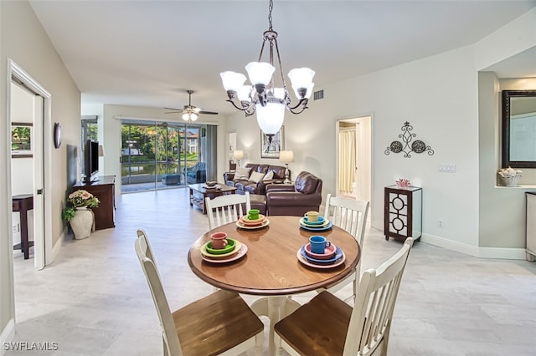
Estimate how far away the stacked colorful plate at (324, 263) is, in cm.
143.8
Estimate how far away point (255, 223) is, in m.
2.102
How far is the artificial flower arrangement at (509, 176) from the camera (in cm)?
338.9
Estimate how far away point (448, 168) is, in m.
3.762
